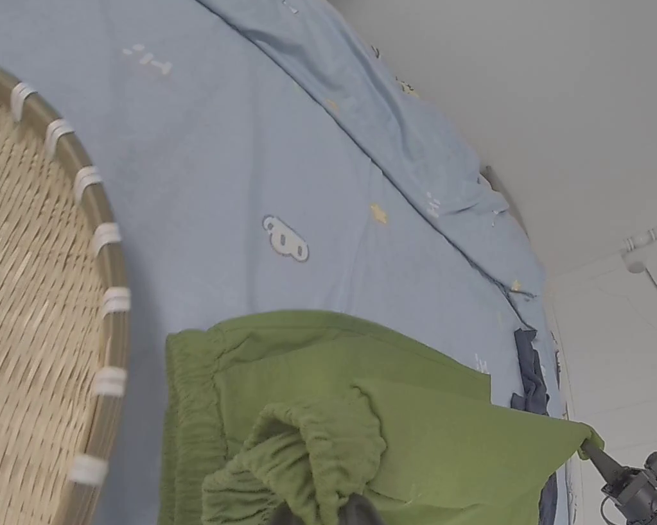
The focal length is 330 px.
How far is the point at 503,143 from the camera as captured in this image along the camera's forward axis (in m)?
1.474

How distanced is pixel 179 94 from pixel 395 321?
0.325 m

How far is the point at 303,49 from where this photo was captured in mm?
462

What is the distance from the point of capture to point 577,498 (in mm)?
692

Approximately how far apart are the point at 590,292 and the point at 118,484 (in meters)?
1.495

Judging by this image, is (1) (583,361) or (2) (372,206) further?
(1) (583,361)

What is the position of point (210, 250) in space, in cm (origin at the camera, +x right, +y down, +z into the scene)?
(-8.7, -1.1, 23.9)

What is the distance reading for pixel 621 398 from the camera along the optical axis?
31.37 inches

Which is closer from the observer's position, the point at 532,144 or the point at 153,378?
the point at 153,378

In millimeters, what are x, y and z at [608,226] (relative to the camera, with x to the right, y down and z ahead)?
(1224, -216, 1223)

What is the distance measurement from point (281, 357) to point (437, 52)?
4.924ft

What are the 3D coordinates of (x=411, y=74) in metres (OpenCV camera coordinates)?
(0.356, -0.829, 1.370)

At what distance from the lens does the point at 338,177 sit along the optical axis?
1.380ft

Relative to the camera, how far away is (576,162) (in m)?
1.427

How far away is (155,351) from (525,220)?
1.918m

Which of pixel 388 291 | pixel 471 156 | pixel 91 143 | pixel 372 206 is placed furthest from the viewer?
pixel 471 156

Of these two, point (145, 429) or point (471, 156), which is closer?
point (145, 429)

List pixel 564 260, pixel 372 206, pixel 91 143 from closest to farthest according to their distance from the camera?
pixel 91 143, pixel 372 206, pixel 564 260

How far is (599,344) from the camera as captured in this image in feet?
3.162

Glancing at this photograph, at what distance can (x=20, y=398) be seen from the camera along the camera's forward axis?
0.110 metres

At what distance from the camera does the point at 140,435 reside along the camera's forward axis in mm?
148

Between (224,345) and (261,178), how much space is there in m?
0.183

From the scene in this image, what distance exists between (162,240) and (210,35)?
0.315 meters
